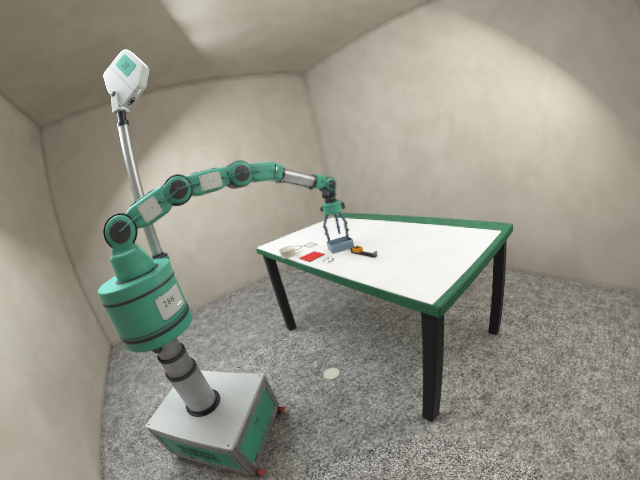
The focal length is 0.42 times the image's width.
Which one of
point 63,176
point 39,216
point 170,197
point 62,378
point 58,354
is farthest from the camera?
point 63,176

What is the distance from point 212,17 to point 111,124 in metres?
1.638

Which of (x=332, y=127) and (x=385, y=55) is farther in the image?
(x=332, y=127)

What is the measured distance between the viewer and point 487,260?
1014 millimetres

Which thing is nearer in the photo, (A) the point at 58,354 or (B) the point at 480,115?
(A) the point at 58,354

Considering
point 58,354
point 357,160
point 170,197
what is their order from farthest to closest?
point 357,160 > point 58,354 > point 170,197

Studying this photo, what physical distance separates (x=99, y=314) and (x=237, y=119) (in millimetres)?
2814

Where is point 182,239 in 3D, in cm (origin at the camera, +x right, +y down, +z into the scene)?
(-154.4, -0.6, 277.9)

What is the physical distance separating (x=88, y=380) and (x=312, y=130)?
3886mm

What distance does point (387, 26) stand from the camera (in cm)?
210.9

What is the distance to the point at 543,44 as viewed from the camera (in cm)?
113.3

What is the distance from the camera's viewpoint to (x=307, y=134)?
3.573 m

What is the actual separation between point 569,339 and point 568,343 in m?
0.042

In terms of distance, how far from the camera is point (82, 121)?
1904 millimetres

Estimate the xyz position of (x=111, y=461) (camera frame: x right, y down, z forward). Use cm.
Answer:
(-130.1, 138.3, 91.4)

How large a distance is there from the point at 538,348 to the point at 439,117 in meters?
2.065

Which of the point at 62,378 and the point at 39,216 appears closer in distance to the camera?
the point at 62,378

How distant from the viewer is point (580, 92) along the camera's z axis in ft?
3.539

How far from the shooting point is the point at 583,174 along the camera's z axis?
51.08 inches

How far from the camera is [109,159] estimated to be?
2.177 metres

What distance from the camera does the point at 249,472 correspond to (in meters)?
0.886

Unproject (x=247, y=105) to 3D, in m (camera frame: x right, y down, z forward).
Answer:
(-0.906, -1.680, 3.020)

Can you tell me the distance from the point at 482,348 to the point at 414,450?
80.4 centimetres
